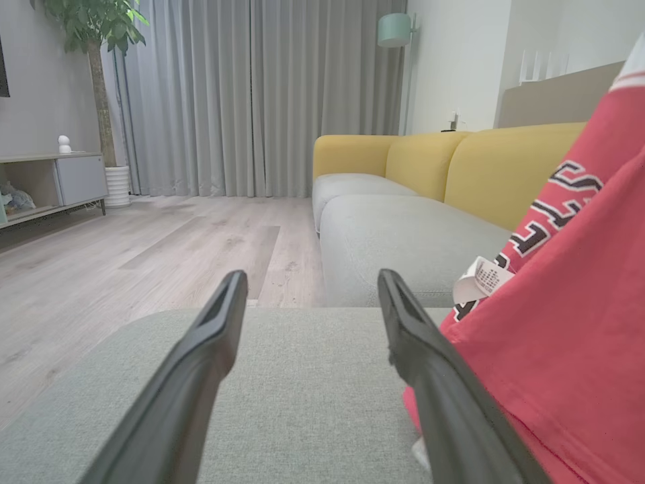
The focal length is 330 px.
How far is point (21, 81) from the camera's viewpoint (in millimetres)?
2142

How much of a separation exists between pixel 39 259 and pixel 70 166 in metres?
0.84

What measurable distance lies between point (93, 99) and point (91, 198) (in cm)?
117.9

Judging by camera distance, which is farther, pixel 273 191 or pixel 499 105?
pixel 273 191

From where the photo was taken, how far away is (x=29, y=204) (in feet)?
6.62

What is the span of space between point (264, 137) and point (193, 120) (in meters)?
0.76

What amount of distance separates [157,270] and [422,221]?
1224 millimetres

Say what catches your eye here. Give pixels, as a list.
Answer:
- little white tag (483, 278)

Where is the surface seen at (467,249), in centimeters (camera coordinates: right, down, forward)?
(33.4, 1.8, 76.2)

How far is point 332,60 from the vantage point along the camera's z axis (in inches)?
132.80

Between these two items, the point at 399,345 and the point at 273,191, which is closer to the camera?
the point at 399,345

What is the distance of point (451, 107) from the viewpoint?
7.544 feet

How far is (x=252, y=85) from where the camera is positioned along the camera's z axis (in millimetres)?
3379

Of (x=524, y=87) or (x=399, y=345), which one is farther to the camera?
(x=524, y=87)

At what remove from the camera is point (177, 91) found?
333.7 cm

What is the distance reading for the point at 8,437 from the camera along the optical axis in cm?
24.9

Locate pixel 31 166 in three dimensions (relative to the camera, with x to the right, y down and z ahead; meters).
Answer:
(-1.893, -0.496, 2.032)

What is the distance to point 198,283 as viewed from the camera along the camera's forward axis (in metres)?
1.41
